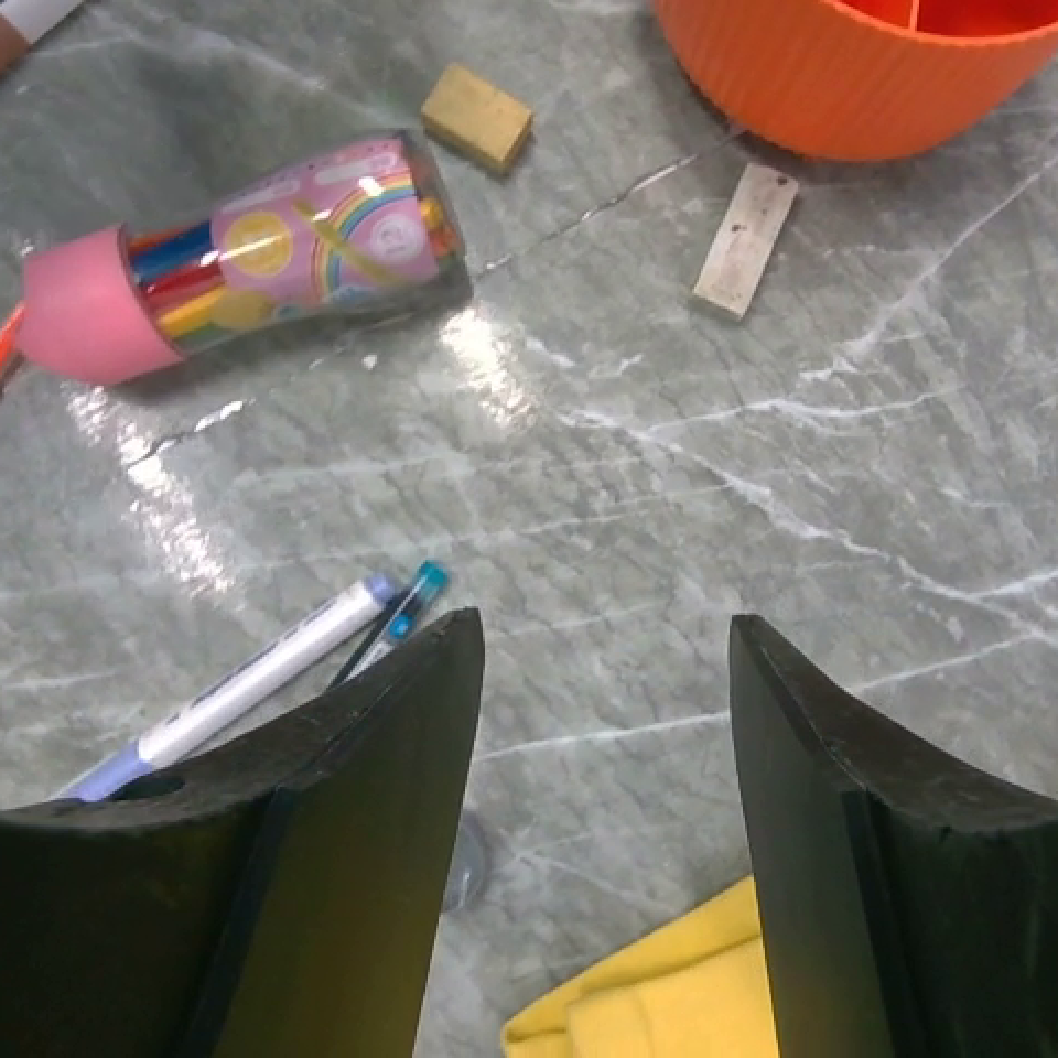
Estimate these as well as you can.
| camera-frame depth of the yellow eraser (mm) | 292 |
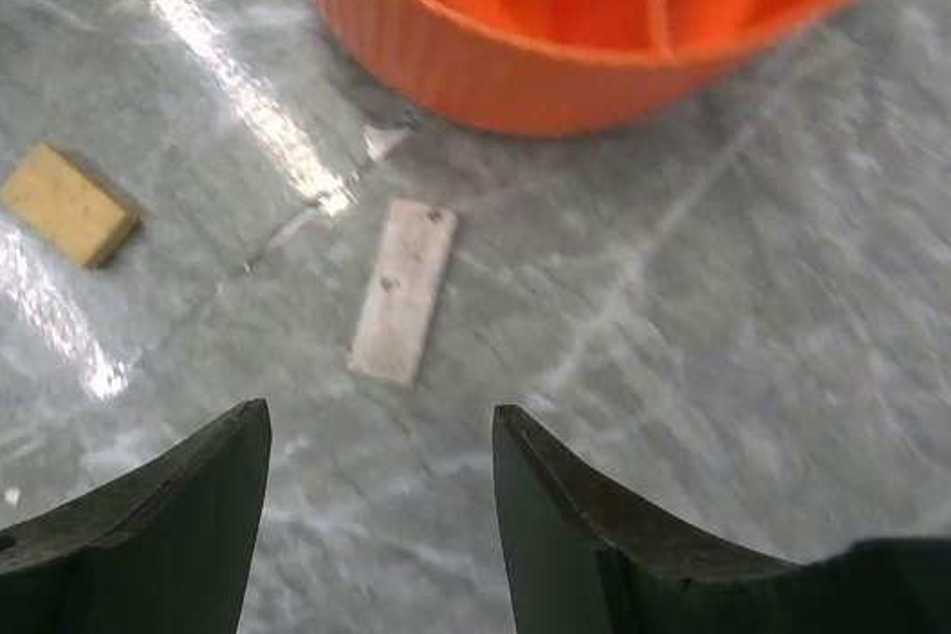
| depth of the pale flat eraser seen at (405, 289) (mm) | 213 |
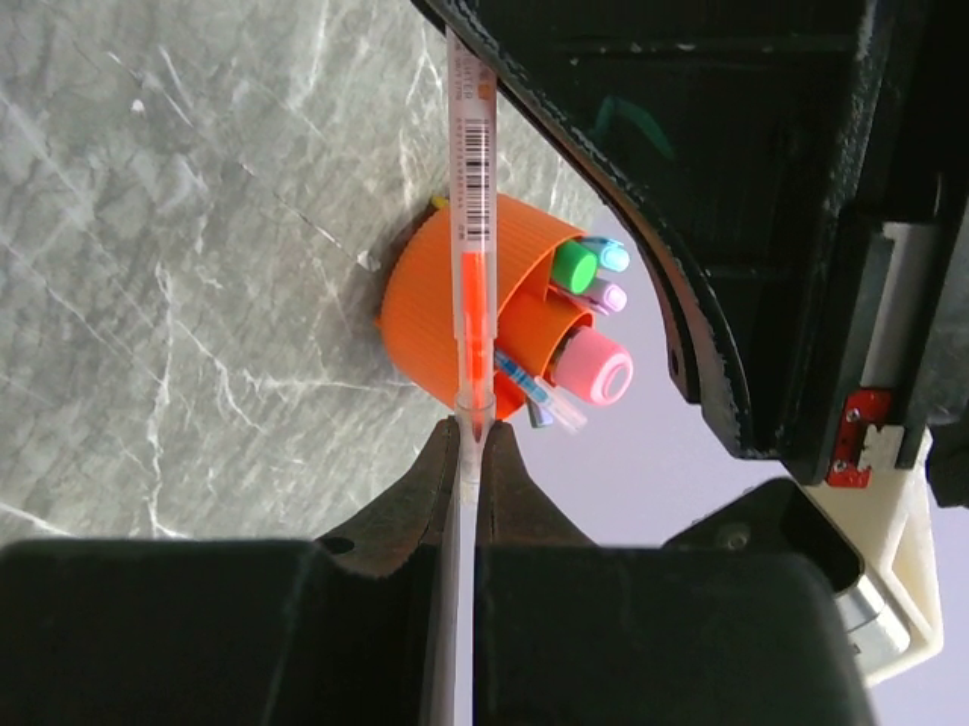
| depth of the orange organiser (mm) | 362 |
